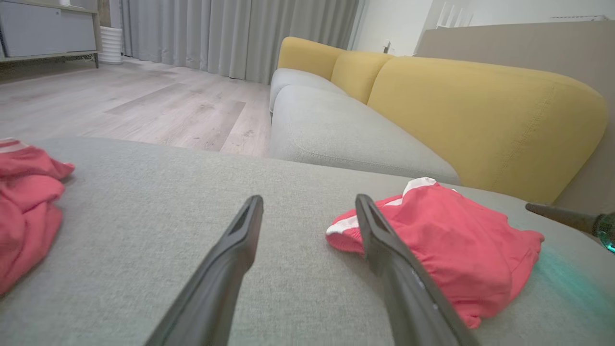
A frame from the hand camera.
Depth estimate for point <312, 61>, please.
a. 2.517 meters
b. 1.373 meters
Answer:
a
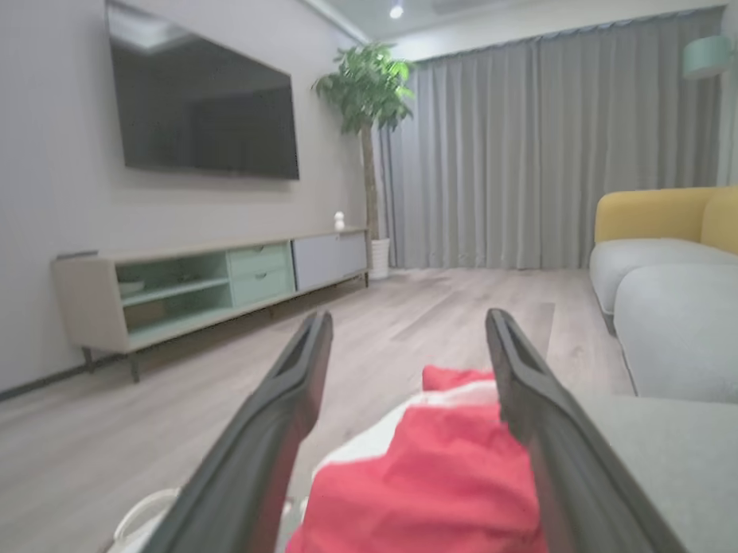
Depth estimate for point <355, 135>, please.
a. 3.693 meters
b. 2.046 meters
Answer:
a
